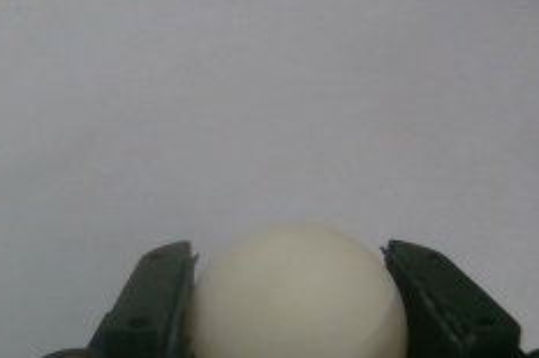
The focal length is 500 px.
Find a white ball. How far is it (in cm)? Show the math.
Position in the image: (297, 324)
Opposite edges: (190, 334), (405, 334)
Apparent size = 405 − 190 = 215 px
True size ≈ 3.7 cm
Depth = focal length × true size ÷ apparent size = 500 × 3.7 ÷ 215 = 8.6 cm
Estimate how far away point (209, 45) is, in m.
0.31
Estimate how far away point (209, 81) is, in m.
0.29
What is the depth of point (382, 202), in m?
0.27
